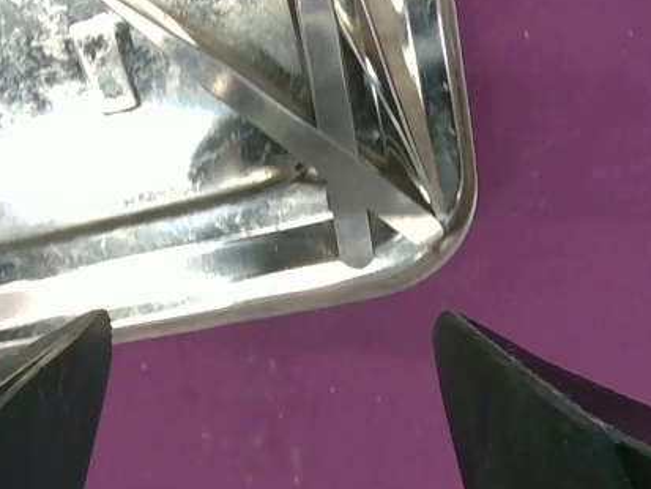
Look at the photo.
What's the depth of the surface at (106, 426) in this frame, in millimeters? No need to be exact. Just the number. 231
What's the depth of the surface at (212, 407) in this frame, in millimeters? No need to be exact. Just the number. 225
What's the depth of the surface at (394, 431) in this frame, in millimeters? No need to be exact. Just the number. 228
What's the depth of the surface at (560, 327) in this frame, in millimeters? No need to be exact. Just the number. 206
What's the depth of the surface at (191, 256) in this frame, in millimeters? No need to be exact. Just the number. 195
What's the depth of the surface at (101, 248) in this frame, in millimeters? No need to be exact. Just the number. 195
